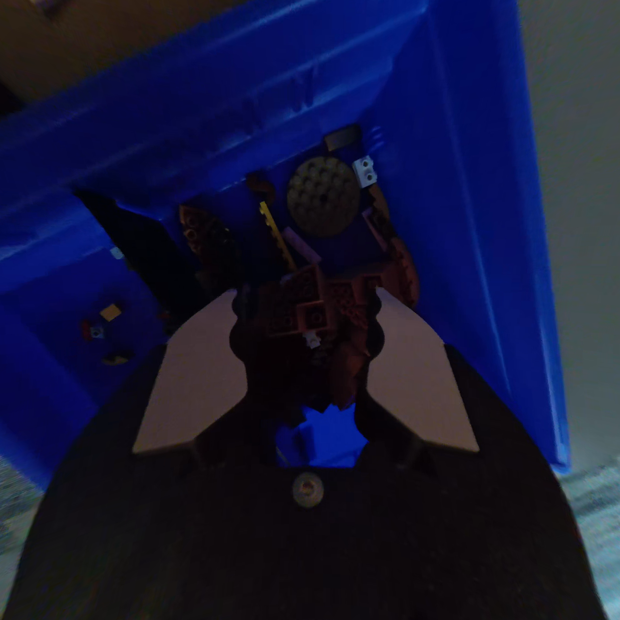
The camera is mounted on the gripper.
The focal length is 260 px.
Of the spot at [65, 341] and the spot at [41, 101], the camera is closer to the spot at [41, 101].
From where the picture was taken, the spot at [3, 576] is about 1029 millimeters away.
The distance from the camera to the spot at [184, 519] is 45 millimeters.
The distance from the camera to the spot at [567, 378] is 235 millimeters.
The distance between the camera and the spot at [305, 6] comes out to 68 millimeters.
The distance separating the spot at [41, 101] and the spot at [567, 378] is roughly 364 millimeters.
